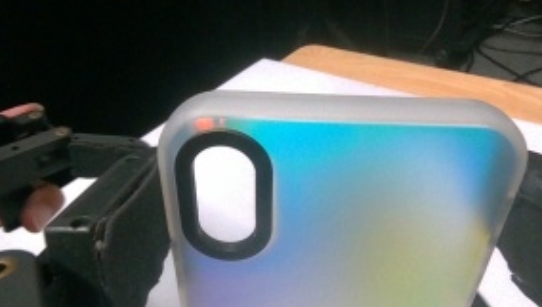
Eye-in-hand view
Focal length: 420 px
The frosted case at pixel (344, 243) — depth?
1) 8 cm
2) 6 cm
1)

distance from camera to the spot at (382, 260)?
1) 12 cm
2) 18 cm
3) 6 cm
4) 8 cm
4)

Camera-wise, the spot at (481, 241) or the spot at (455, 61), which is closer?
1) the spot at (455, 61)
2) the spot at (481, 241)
2)

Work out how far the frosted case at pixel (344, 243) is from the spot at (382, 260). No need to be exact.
1 cm

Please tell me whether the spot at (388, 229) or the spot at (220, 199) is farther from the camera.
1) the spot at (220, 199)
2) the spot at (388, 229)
1)

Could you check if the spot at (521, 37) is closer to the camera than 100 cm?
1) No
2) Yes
1)

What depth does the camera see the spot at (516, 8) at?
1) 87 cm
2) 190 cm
2)

